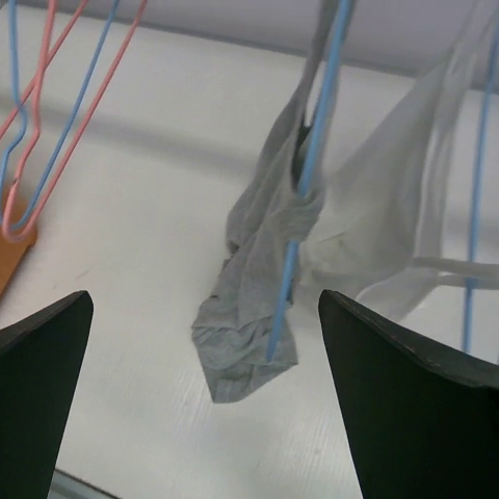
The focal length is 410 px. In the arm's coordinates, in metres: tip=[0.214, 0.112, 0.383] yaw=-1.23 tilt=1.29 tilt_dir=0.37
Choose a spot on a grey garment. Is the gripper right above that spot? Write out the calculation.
Grey garment: pixel (241, 368)
Spot straight below the gripper: (237, 389)
Error right in the picture: about 0.006 m
Error up in the picture: about 0.023 m
Picture right, in the arm's axes = (cos(yaw), sin(yaw)) = (cos(-1.23), sin(-1.23)) = (0.334, -0.942)
Picture up, in the arm's axes = (-sin(yaw), cos(yaw)) = (0.942, 0.334)
Move = error right * picture right + error up * picture up = 0.006 * (0.334, -0.942) + 0.023 * (0.942, 0.334) = (0.024, 0.002) m
Target = tip + move = (0.214, 0.112) + (0.024, 0.002) = (0.238, 0.114) m
Length of the move = sqrt(0.024^2 + 0.002^2) = 0.024 m
Lined up (within 0.02 m)? 0.024 >= 0.02, so no
